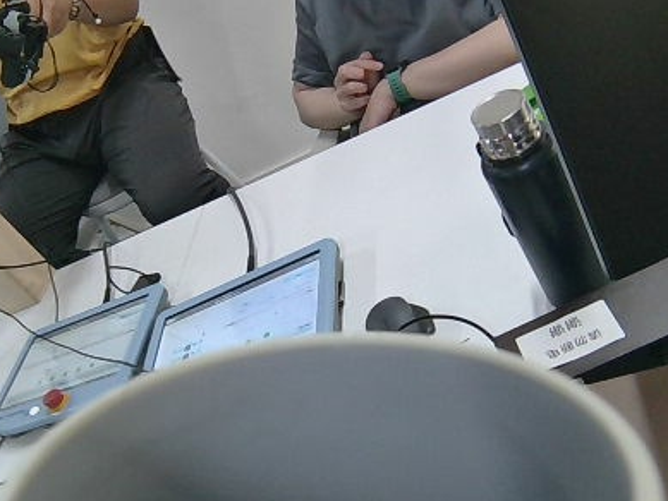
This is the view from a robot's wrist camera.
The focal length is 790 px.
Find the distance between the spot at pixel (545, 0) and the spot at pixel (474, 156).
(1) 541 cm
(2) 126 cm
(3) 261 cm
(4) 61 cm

(4) 61 cm

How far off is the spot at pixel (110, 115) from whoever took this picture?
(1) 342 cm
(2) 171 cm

(2) 171 cm

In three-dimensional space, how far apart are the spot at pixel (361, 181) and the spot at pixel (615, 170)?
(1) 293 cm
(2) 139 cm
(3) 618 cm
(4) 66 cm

(4) 66 cm

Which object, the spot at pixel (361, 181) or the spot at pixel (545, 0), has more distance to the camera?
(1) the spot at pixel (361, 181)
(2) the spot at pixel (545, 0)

(1) the spot at pixel (361, 181)

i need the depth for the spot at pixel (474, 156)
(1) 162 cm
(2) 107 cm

(2) 107 cm

